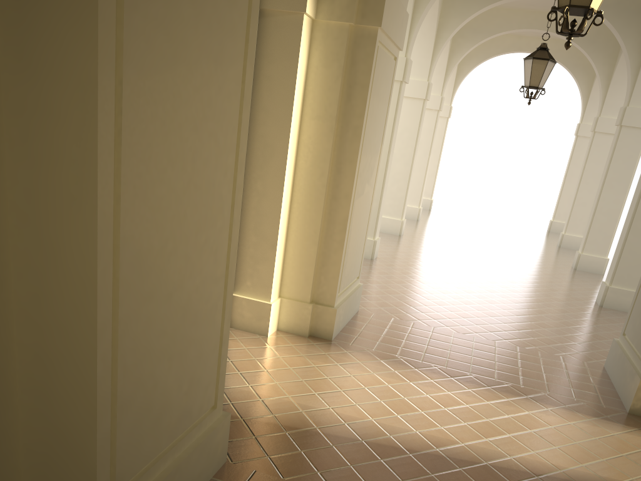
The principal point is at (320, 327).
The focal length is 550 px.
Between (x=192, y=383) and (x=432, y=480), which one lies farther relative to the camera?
(x=432, y=480)

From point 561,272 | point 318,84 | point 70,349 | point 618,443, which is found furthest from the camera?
point 561,272

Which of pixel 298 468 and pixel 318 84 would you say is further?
pixel 318 84

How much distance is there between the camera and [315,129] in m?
6.22

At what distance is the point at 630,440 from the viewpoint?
5535mm

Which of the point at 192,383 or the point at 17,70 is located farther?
the point at 192,383

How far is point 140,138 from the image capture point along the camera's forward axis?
2.39 m

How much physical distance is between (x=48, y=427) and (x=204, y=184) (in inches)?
58.5

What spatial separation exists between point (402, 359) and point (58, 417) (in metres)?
4.68

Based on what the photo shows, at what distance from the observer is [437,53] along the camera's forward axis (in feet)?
45.4

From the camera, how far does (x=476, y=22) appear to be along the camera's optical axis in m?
16.7

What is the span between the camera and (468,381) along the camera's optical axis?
638 centimetres

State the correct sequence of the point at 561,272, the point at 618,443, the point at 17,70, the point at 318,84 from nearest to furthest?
the point at 17,70 < the point at 618,443 < the point at 318,84 < the point at 561,272

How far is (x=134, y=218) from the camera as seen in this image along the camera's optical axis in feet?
8.14

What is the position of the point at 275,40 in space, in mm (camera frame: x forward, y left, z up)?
(5776, 472, 3029)

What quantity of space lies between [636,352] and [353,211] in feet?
12.5

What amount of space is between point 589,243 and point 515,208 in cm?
1556

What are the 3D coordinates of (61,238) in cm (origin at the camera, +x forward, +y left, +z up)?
(232, 109, 38)

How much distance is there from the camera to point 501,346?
7.69 meters

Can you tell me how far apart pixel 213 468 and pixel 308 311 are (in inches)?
125

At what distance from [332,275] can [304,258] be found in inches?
15.7

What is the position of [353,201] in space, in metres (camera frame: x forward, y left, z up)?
(6.58, -0.39, 1.52)

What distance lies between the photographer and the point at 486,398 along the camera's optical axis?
19.7ft
